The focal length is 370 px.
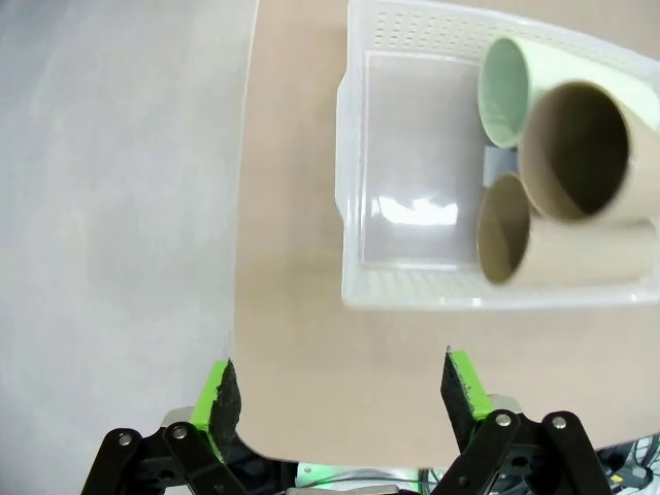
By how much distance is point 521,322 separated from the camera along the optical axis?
1.050 ft

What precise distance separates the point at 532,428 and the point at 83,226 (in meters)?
0.900

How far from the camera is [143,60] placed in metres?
0.651

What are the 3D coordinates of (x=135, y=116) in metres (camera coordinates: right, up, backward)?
(-0.408, 0.288, -0.675)

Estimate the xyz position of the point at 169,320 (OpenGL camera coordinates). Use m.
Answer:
(-0.344, -0.144, -0.744)

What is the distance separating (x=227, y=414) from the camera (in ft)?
0.398

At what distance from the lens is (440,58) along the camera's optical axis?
285mm

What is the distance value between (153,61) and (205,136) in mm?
216

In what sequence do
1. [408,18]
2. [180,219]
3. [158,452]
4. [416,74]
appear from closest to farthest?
[158,452], [408,18], [416,74], [180,219]

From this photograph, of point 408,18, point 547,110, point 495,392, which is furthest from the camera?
point 495,392

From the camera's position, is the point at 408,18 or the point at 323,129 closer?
the point at 408,18

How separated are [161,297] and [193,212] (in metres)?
0.196

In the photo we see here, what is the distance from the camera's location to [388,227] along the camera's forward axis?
0.313 metres

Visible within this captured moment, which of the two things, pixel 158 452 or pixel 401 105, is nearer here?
pixel 158 452

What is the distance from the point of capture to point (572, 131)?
0.689ft

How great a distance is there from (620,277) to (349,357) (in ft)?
0.822

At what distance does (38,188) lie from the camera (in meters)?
0.720

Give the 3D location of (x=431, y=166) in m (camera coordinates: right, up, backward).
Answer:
(0.086, 0.073, -0.302)

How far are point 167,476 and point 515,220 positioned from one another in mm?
297

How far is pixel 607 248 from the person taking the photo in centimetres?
22.1

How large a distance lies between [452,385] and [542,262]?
15.0cm

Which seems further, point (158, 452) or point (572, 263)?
point (572, 263)

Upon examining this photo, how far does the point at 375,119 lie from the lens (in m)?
0.298
